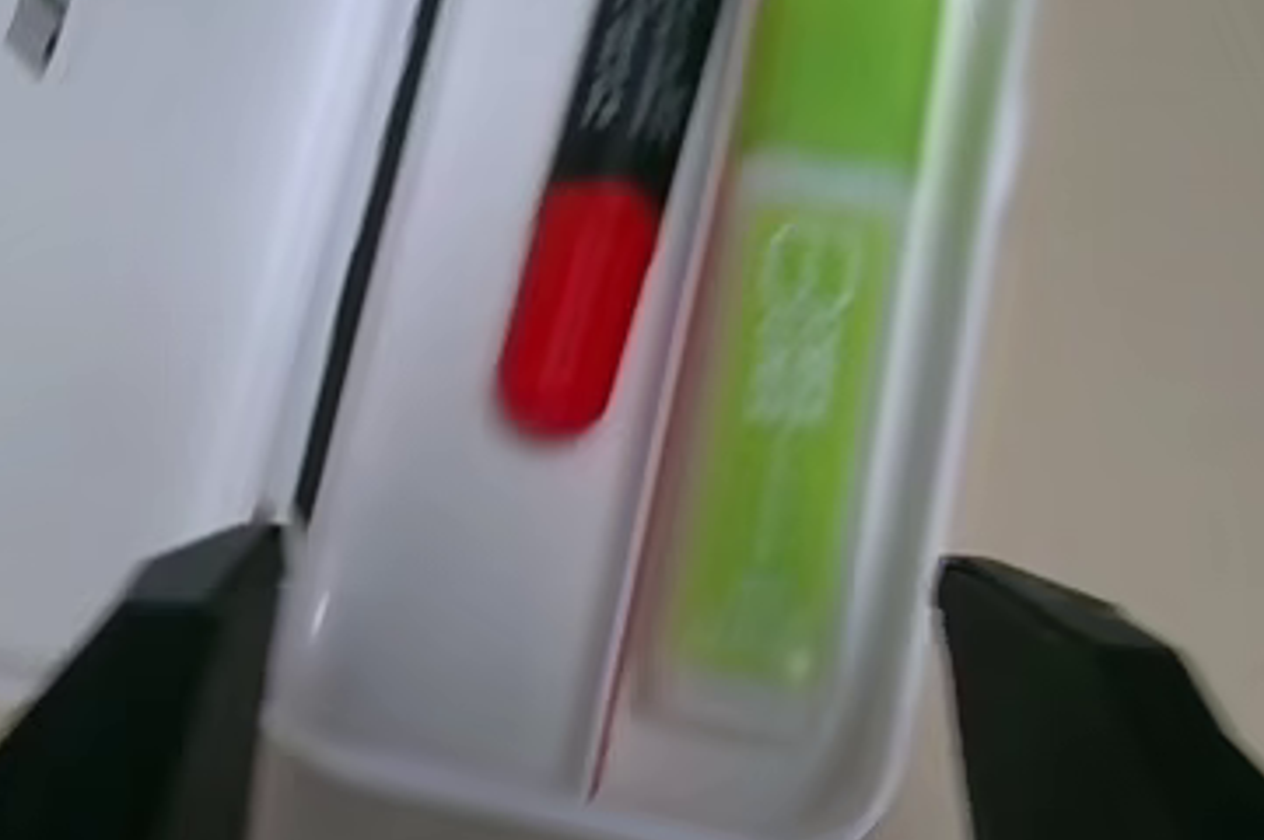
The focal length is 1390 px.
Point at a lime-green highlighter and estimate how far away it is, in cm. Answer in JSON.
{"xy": [842, 68], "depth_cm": 19.2}
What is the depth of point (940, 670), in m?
0.183
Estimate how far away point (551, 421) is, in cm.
18.9
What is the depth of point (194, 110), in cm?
18.3
